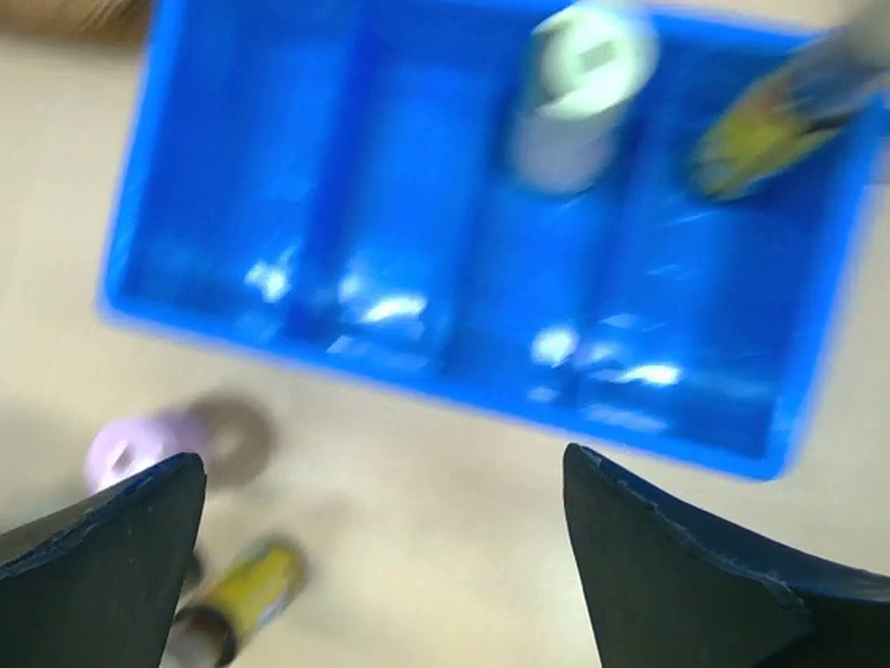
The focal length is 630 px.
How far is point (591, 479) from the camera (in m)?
0.12
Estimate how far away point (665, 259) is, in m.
0.35
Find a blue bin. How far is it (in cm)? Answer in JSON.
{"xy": [325, 211], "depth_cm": 34.5}
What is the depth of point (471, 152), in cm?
36.7
